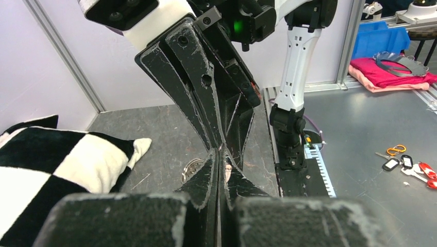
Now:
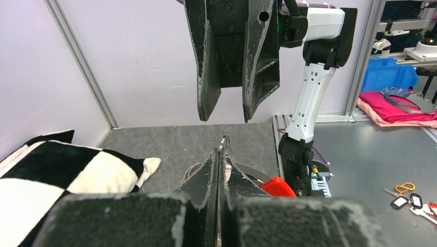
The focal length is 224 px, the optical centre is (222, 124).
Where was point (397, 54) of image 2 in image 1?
[388, 18]
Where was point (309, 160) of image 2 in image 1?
[301, 129]
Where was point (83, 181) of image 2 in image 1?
[70, 165]
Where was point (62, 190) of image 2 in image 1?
[48, 175]
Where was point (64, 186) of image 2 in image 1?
[50, 171]
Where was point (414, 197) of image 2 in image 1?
[404, 159]
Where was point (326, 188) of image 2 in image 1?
[319, 155]
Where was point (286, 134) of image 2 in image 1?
[275, 104]
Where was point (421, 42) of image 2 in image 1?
[413, 3]
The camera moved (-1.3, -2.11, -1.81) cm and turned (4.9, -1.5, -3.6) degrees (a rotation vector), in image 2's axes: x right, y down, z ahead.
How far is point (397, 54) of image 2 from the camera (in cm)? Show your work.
Same point in image 1: (388, 18)
Lens distortion: small
Without the rotation = (388, 18) rotated by (-4.9, 1.5, 3.6) degrees = (397, 49)
Shift in y = 49 - 54 = -5 px, too small to triangulate
Estimated depth: about 118.2 cm
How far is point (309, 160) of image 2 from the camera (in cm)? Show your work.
Same point in image 1: (301, 129)
Lens distortion: small
Without the rotation = (301, 129) rotated by (-4.9, 1.5, 3.6) degrees = (307, 154)
Shift in y = 154 - 160 = -6 px, too small to triangulate
Estimated depth: about 59.2 cm
